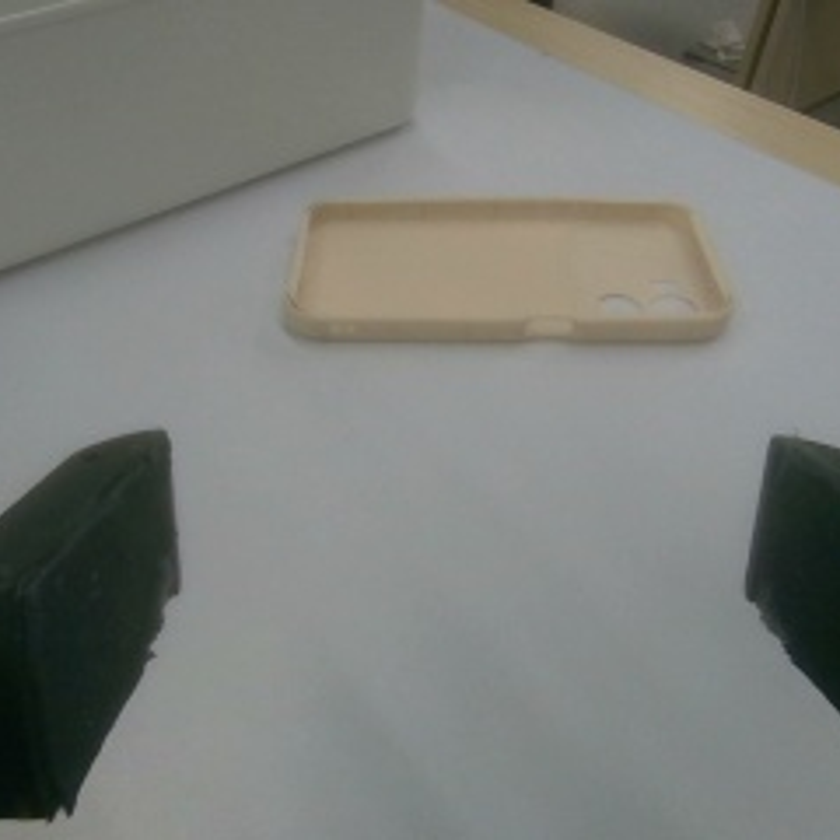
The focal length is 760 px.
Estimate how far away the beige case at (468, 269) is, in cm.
30.2
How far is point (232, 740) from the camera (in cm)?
18.5
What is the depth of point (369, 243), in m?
0.32
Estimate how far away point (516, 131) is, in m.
0.39
